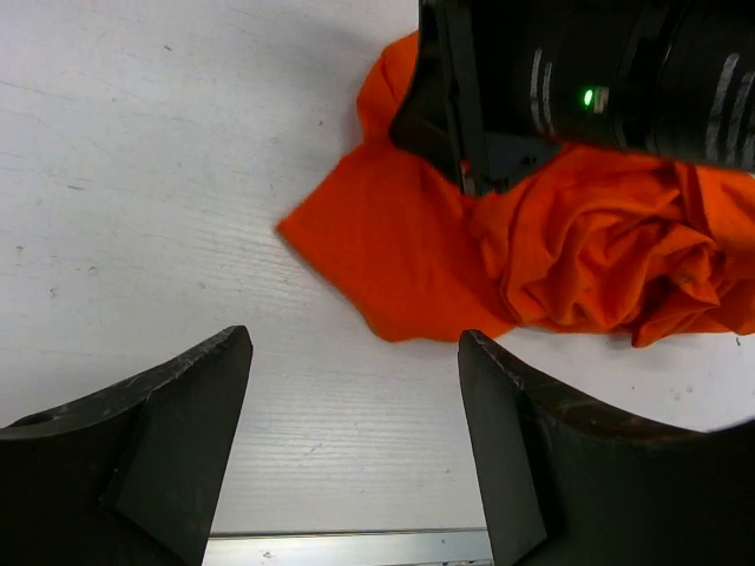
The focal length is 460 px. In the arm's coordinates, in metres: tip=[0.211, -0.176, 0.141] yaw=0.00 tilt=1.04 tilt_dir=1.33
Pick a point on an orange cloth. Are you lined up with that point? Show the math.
Orange cloth: at (611, 242)
Spot straight below the gripper: (277, 338)
Error right in the picture ≈ 0.213 m
Error up in the picture ≈ 0.065 m
Picture right, in the arm's axes = (cos(yaw), sin(yaw)) = (cos(0.00), sin(0.00)) = (1.000, 0.000)
Picture up, in the arm's axes = (-sin(yaw), cos(yaw)) = (0.000, 1.000)
Move = error right × picture right + error up × picture up = 0.213 × (1.000, 0.000) + 0.065 × (0.000, 1.000) = (0.213, 0.065) m
Goal = tip + move = (0.211, -0.176) + (0.213, 0.065) = (0.424, -0.111) m
Length of the move = √(0.213² + 0.065²) = 0.223 m
Lined up (within 0.02 m)? 0.223 ≥ 0.02, so no
